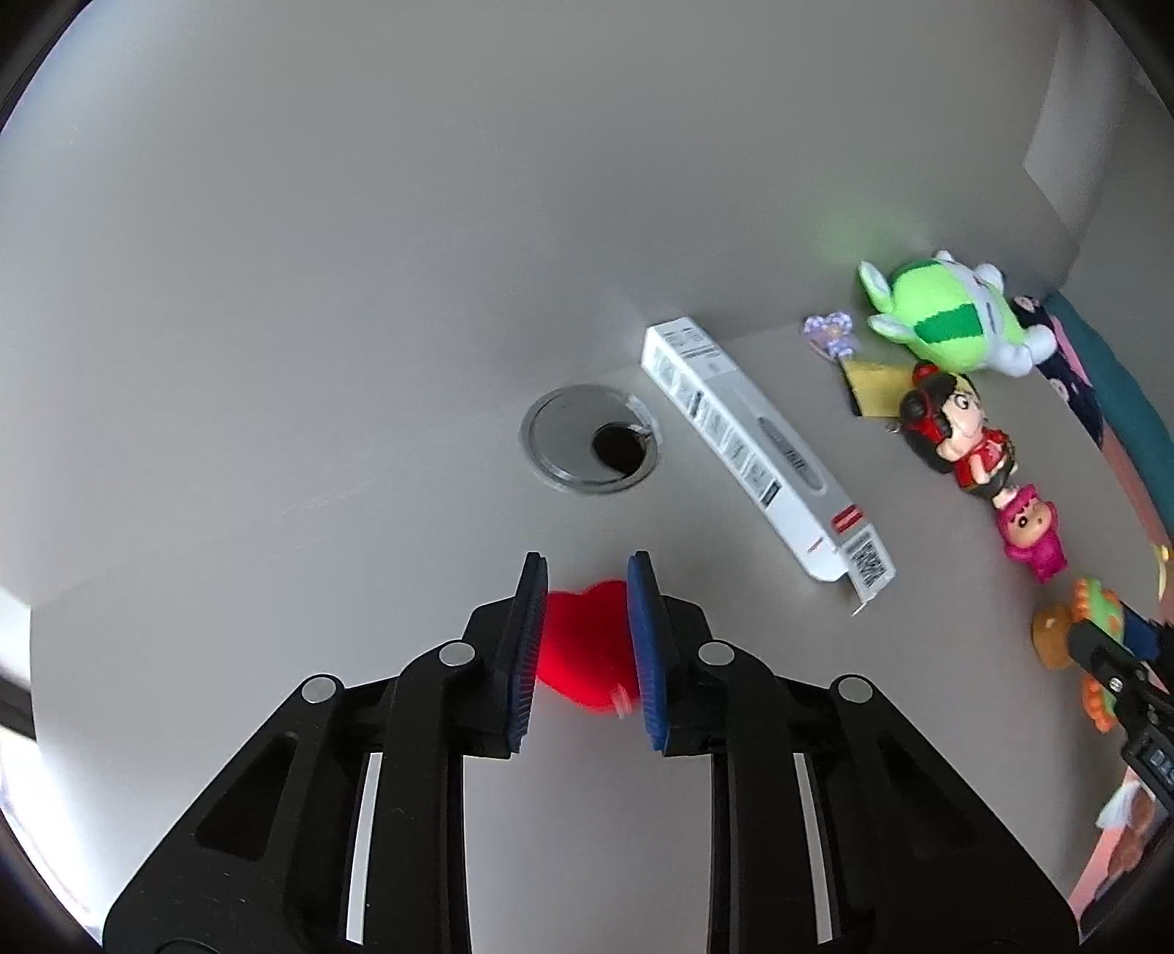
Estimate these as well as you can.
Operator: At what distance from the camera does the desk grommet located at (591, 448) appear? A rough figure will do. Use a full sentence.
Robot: In camera coordinates, the desk grommet located at (591, 448) has a depth of 0.20 metres.
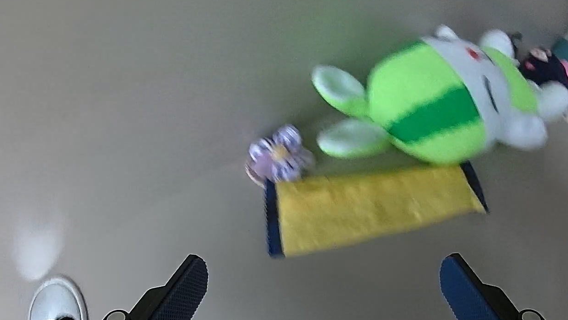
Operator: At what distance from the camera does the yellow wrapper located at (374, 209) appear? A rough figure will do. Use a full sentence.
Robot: In camera coordinates, the yellow wrapper located at (374, 209) has a depth of 0.17 metres.
